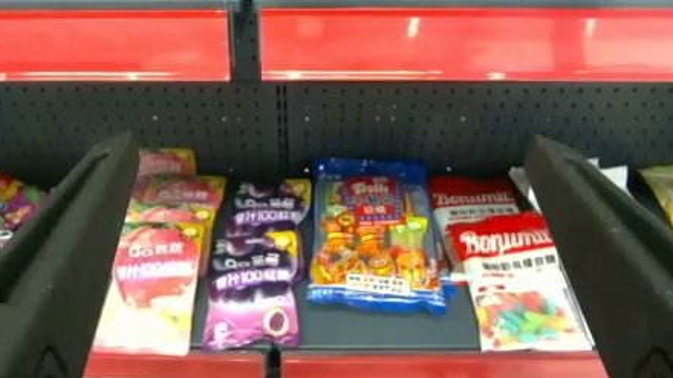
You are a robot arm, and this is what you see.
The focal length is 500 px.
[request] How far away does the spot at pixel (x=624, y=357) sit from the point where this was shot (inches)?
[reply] approx. 3.9 in
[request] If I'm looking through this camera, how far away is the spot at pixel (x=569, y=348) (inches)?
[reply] approx. 23.0 in
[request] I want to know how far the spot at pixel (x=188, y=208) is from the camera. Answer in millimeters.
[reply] approx. 665 mm
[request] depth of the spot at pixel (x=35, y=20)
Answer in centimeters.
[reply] approx. 26.8 cm
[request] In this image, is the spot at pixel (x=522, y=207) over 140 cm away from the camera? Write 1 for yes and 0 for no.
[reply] 0
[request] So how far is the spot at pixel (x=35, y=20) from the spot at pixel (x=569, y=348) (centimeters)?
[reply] approx. 60.1 cm
